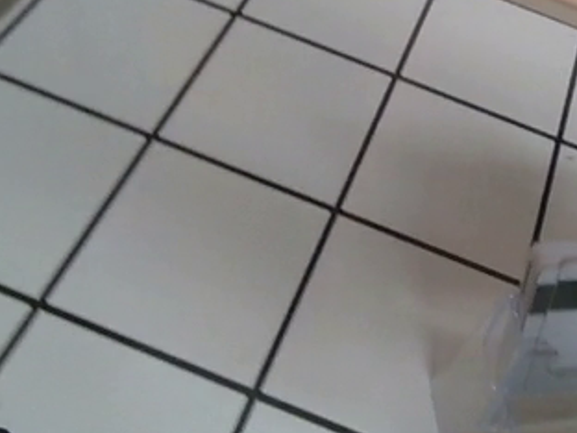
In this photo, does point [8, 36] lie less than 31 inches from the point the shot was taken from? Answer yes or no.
Yes
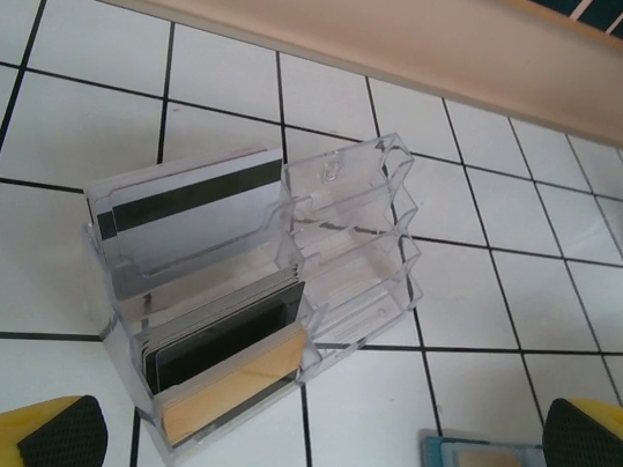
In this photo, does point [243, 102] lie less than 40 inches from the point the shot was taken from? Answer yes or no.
Yes
